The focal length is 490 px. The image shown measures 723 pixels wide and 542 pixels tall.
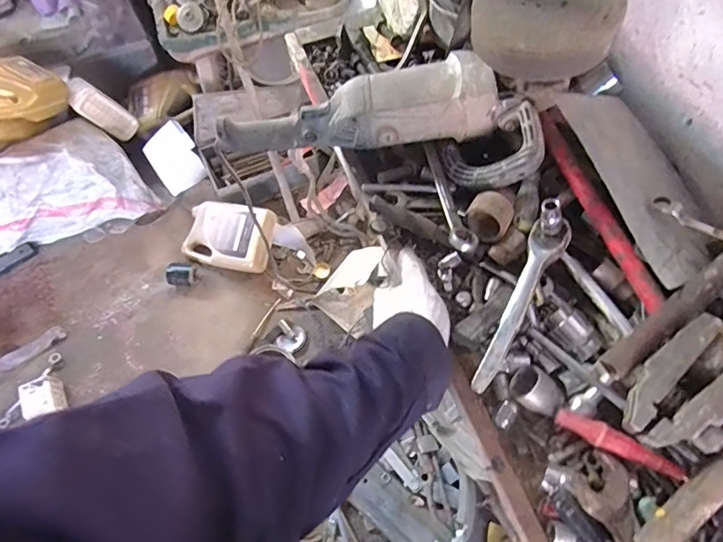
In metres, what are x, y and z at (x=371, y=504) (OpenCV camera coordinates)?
(0.027, 0.641, 1.340)

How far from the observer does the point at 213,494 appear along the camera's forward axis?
269mm

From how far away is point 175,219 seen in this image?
1722 mm

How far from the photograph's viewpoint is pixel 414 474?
1346 millimetres

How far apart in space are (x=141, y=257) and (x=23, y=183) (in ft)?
1.298

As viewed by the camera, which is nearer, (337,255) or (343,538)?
(343,538)

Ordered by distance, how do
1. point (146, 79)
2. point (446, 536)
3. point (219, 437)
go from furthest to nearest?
point (146, 79) → point (446, 536) → point (219, 437)

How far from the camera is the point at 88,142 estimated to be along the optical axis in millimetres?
1561

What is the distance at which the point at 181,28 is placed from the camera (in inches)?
54.60

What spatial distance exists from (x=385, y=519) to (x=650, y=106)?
3.824ft

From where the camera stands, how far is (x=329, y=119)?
601mm

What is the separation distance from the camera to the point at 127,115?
166.0 cm

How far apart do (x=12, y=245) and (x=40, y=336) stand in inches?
12.75

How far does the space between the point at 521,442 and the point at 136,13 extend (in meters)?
1.818

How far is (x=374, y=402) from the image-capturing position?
0.403 m

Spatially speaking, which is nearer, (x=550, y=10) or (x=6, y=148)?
(x=550, y=10)

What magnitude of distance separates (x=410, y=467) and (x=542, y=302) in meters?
0.962

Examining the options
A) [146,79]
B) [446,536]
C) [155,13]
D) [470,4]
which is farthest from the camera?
[146,79]

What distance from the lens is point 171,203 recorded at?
69.18 inches

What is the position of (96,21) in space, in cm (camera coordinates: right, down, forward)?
(-89.2, -84.0, 164.4)

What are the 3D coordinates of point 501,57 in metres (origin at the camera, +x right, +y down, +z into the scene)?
(0.140, -0.214, 0.489)

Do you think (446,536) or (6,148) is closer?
(446,536)

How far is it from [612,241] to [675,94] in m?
0.195
